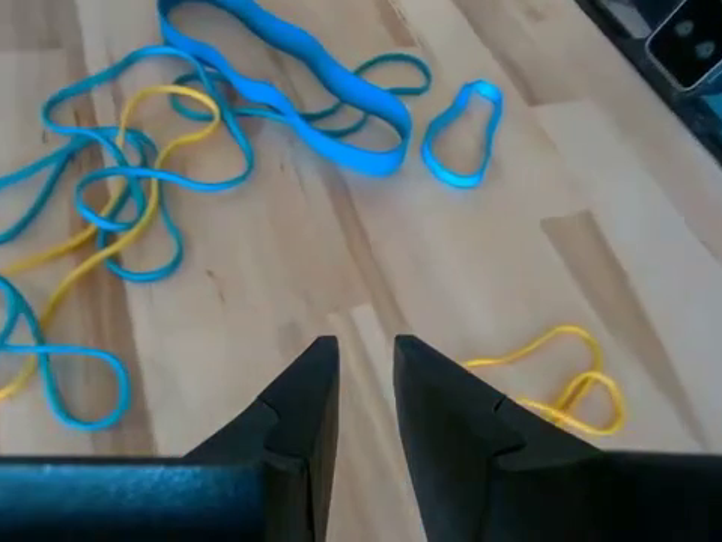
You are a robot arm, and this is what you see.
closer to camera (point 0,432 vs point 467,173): point 0,432
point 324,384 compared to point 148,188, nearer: point 324,384
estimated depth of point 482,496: 6.2 centimetres
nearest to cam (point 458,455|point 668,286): point 458,455
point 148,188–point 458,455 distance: 17.0 centimetres
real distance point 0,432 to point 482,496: 14.9 centimetres
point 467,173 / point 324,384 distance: 18.0 centimetres
